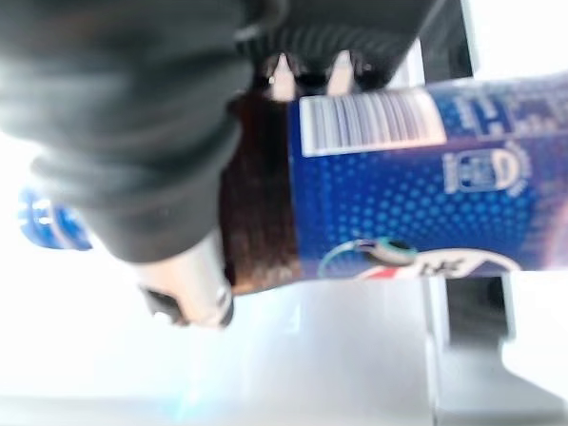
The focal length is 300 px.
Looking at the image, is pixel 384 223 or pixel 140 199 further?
pixel 384 223

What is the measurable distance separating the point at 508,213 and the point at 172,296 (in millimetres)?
91

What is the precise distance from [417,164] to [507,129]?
0.02 m

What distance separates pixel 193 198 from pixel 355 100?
0.05m

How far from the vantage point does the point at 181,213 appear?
0.06 m

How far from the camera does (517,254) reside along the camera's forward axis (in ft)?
0.28

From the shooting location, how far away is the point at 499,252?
86 millimetres

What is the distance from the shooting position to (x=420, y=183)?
8.2cm

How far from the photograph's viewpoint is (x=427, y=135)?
0.08m

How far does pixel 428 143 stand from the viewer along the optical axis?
0.08 m

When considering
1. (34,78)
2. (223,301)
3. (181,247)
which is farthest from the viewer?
(223,301)

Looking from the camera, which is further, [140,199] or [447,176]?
[447,176]

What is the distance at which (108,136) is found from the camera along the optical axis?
45 millimetres

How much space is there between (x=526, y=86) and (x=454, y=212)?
1.54 inches

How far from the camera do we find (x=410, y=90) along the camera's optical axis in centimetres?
8.6

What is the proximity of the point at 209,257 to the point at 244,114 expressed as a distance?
0.04 metres

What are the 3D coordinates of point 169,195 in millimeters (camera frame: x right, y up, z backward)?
(-20, 3, -53)

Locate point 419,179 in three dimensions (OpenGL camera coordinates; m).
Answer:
(0.035, 0.009, -0.082)

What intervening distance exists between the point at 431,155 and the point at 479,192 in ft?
0.05

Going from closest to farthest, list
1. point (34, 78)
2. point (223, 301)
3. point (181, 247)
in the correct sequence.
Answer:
point (34, 78) → point (181, 247) → point (223, 301)

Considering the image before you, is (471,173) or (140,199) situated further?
(471,173)

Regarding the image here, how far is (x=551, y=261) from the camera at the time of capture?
0.288 feet

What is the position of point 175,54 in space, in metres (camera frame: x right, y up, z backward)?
(-0.015, 0.022, -0.042)
